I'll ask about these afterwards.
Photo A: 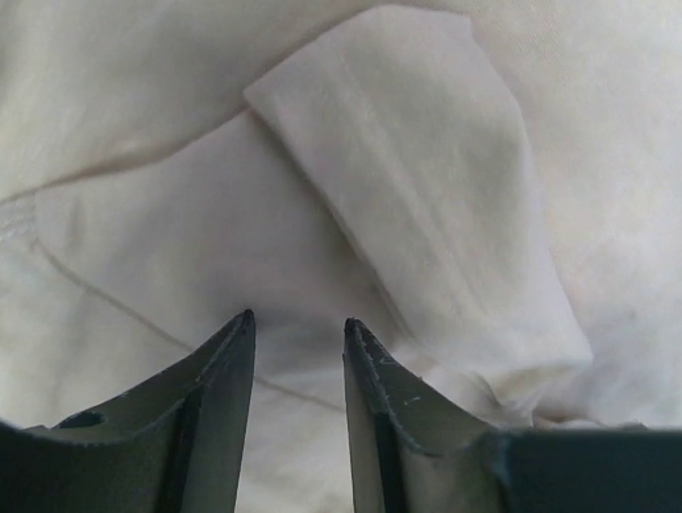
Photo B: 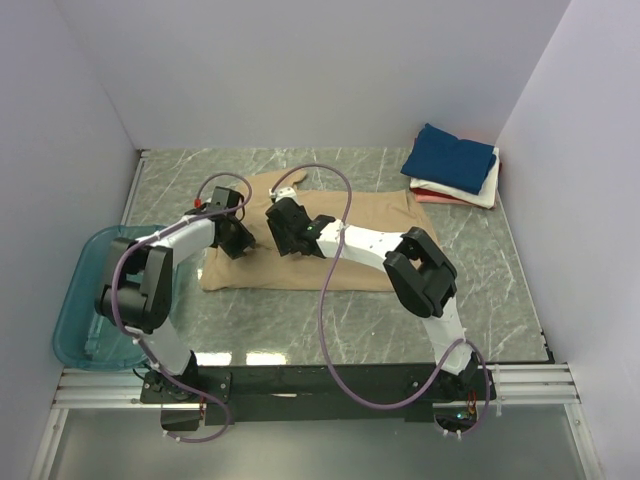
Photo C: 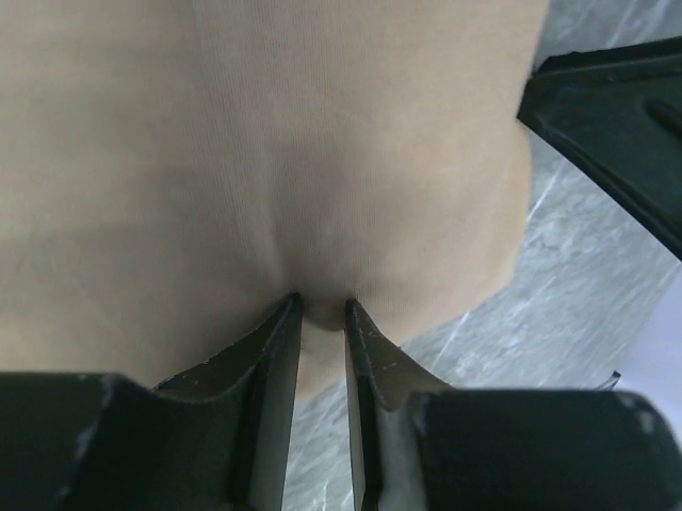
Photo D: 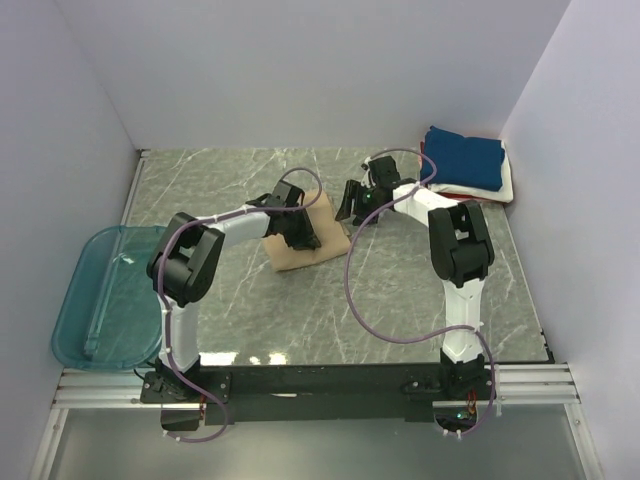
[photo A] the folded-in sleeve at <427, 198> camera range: 0.135 m
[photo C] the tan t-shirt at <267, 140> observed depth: 0.106 m
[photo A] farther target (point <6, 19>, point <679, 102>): point <679, 102>
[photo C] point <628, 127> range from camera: 0.118 m
